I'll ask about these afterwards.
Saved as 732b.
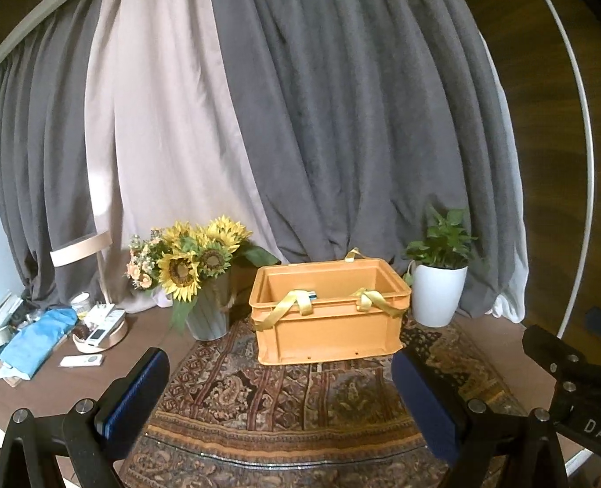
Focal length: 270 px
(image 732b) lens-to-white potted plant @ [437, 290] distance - 53.5cm
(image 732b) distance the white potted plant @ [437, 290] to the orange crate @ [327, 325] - 26.7cm
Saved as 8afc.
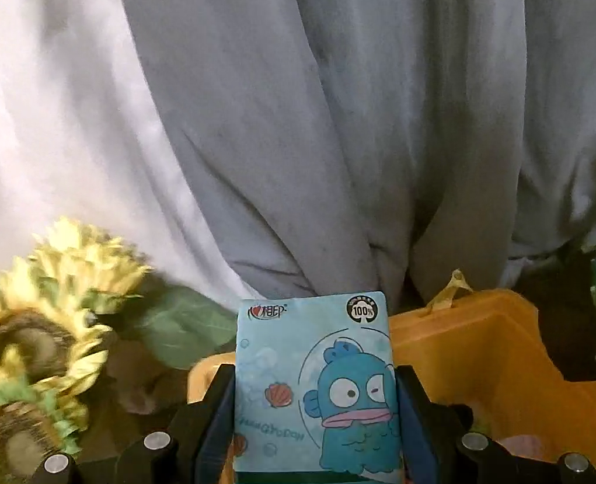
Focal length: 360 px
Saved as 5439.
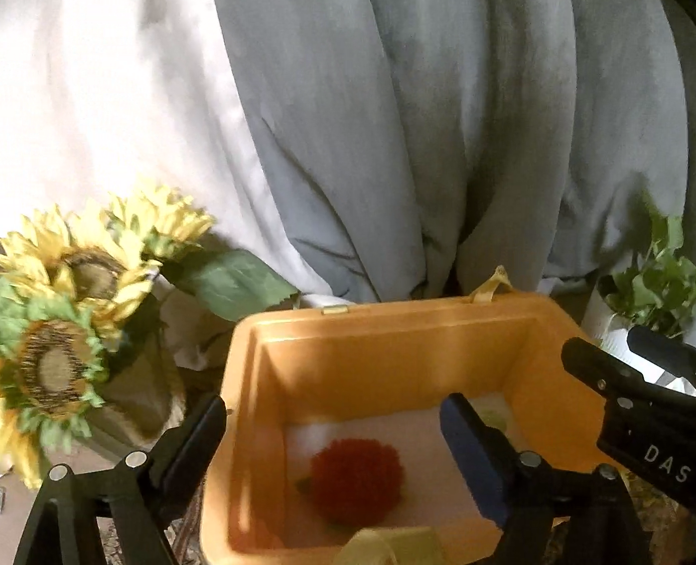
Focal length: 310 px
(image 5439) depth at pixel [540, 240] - 28.5cm
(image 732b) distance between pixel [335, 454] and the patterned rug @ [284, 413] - 11.4cm
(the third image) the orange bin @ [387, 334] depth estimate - 24.8cm
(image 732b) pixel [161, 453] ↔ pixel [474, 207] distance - 80.1cm
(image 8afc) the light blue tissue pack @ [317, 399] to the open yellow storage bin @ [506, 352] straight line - 27.0cm
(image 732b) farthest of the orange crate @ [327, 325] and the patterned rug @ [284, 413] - the orange crate
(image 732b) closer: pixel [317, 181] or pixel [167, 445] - pixel [167, 445]
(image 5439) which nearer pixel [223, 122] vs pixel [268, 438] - pixel [268, 438]
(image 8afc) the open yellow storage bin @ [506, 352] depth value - 28.3cm
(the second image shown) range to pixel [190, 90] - 27.0cm
